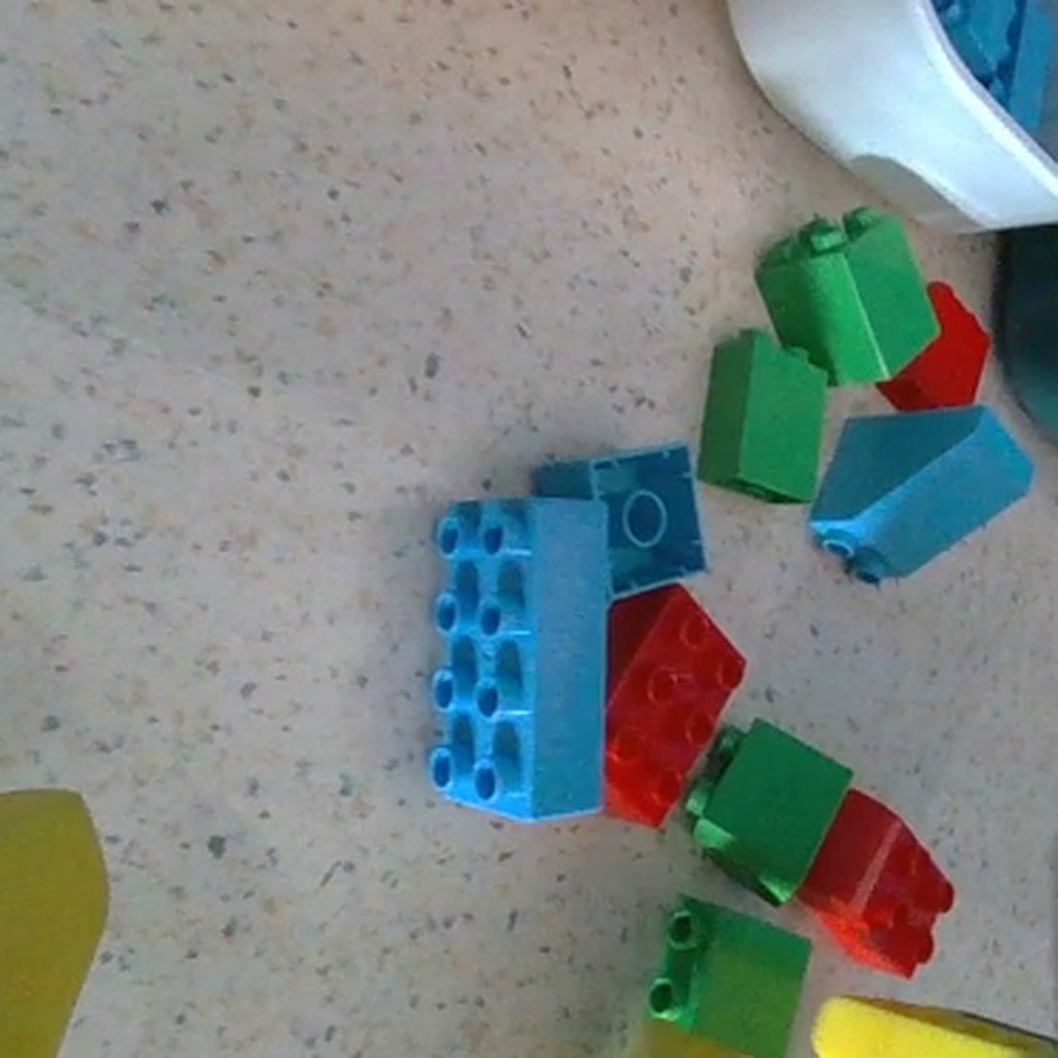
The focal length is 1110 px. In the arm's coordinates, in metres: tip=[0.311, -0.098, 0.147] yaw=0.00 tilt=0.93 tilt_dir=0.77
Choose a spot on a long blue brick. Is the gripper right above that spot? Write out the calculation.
Long blue brick: at (521, 655)
Going straight down, the gripper lands at: (101, 712)
Gap right in the image ~ 0.070 m
Gap up in the image ~ 0.009 m
Image right, in the arm's axes = (cos(yaw), sin(yaw)) = (cos(0.00), sin(0.00)) = (1.000, 0.000)
Image up, in the arm's axes = (-sin(yaw), cos(yaw)) = (0.000, 1.000)
Move = gap right * image right + gap up * image up = 0.070 * (1.000, 0.000) + 0.009 * (0.000, 1.000) = (0.070, 0.009) m
Target = tip + move = (0.311, -0.098) + (0.070, 0.009) = (0.381, -0.089) m
Distance to move = sqrt(0.070**2 + 0.009**2) = 0.071 m
Lined up (within 0.02 m)? 0.071 >= 0.02, so no
